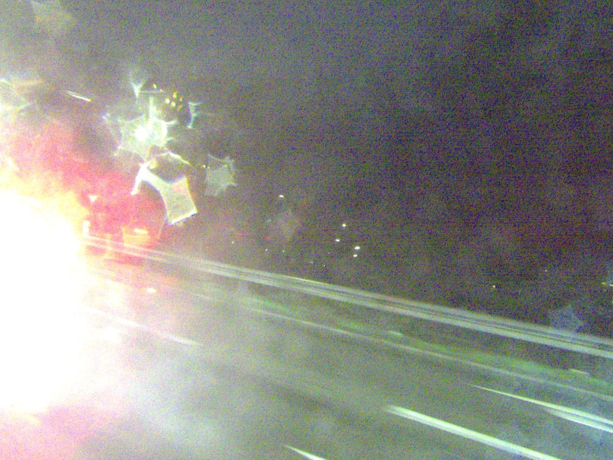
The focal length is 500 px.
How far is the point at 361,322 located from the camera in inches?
408

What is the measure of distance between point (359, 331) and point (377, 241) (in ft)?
19.4

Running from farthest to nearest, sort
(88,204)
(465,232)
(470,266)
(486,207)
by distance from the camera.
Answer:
(88,204)
(486,207)
(465,232)
(470,266)

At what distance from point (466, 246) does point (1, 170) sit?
10.4 m

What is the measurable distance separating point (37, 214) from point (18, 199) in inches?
33.0

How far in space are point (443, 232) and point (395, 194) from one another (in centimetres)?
180

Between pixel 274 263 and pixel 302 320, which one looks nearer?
pixel 302 320

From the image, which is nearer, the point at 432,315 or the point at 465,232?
the point at 432,315

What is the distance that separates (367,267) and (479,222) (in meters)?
3.44

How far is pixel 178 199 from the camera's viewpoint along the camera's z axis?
32.5 meters

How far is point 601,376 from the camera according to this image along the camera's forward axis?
777 cm

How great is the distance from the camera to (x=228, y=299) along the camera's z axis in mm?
11714

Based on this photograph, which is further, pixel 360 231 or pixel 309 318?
pixel 360 231

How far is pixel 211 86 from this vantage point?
3.98 m

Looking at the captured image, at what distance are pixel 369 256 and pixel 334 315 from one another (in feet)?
15.4

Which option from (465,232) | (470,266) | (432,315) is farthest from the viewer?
(465,232)

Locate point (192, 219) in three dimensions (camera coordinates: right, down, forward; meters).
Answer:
(-6.18, -0.55, 28.15)

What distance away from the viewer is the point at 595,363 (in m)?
8.33

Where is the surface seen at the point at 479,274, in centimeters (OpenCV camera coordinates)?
(529, 130, 1462)

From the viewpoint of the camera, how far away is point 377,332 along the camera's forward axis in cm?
942

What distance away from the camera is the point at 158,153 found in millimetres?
26386

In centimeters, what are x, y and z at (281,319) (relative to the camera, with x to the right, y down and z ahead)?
(-51, 184, 1062)

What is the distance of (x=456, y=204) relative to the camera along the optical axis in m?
15.2
